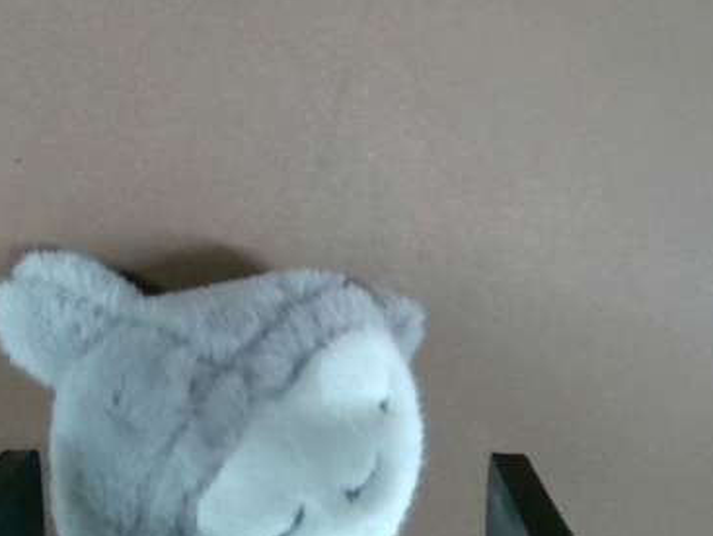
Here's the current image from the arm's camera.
Q: Estimate how far from the lens the surface at column 671, row 133 is. Tell me briefly.
A: Roughly 25.6 cm from the viewpoint.
Q: Along the viewing direction, how far away is the surface at column 616, row 32? Answer in a sentence.
A: It's about 24.0 cm away.
Q: Estimate how far the surface at column 610, row 69 lies from the surface at column 166, row 73 in the physical scene. Tell me briefly.
A: Roughly 14.1 cm in a straight line.
Q: Say the depth of the surface at column 610, row 69. Tell me briefly.
A: Estimated at 24.2 cm.
Q: Identify whichever of the surface at column 400, row 503 and the surface at column 507, row 535 lies farther from the camera. Answer in a sentence.
A: The surface at column 400, row 503 is farther.
Q: distance camera the surface at column 562, row 51
Answer in a sentence.
A: I'd estimate 23.3 cm.
Q: Depth to the surface at column 166, row 73, please. Tell me briefly.
A: 18.9 cm or so.
